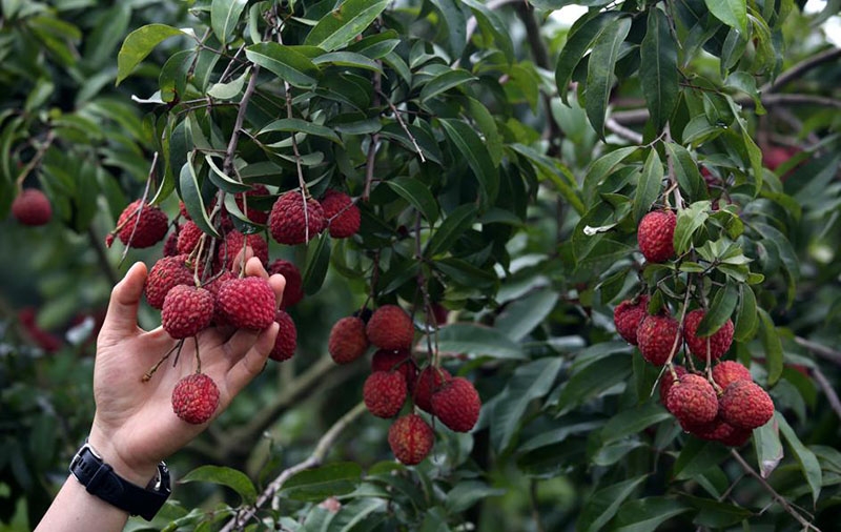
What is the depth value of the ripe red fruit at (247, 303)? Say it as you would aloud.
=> Seventy-nine centimetres
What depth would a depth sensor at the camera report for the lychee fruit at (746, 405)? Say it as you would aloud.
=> Eighty-two centimetres
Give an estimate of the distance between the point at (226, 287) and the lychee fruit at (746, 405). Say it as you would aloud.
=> Thirty-one centimetres
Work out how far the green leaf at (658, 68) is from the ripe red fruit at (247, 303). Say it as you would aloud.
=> Thirty centimetres
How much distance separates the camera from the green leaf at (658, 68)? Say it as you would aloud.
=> Eighty-seven centimetres
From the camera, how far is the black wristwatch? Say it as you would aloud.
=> Ninety centimetres
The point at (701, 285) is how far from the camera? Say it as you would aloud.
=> Eighty-three centimetres
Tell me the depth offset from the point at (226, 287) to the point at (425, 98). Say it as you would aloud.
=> Thirteen centimetres
